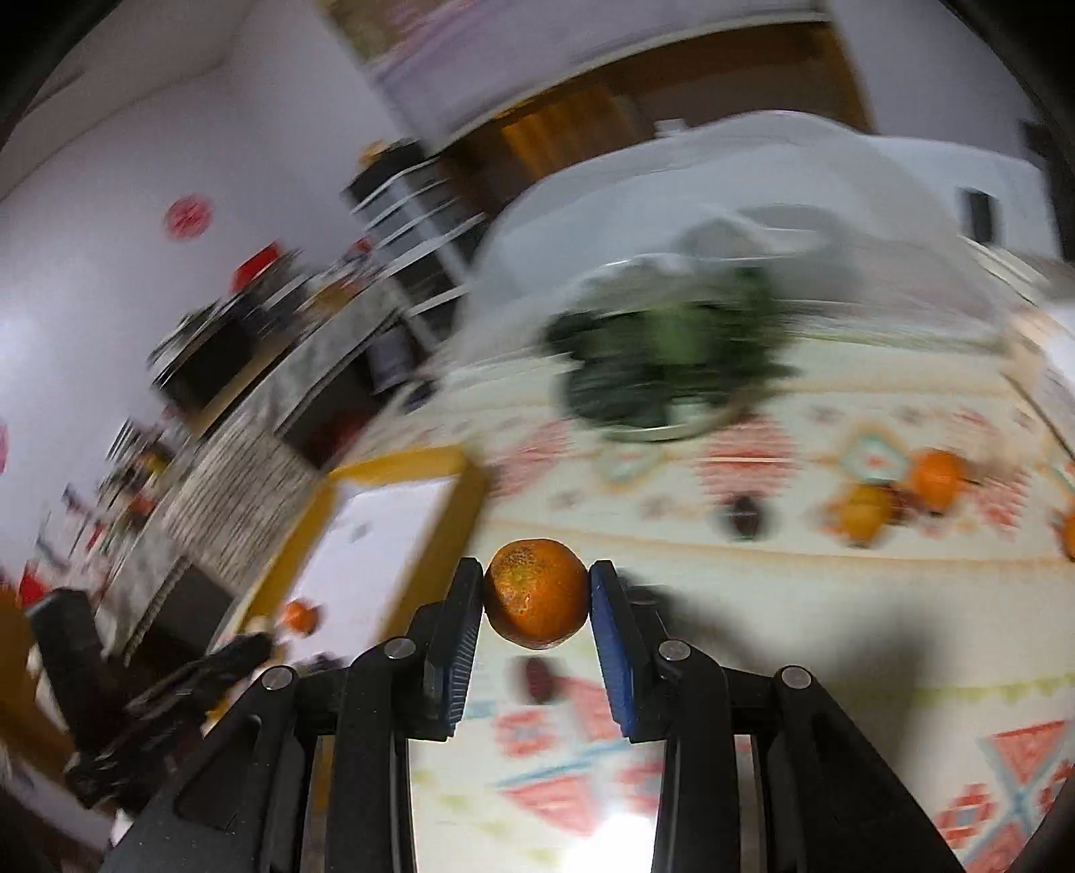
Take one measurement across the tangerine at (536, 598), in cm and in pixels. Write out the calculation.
Physical size ≈ 3.3 cm
Opposite edges: (536, 539), (536, 649)
Size in the image = 649 - 539 = 110 px
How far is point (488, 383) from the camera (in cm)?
52.4
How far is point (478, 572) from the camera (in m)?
0.117
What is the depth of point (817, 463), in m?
0.221
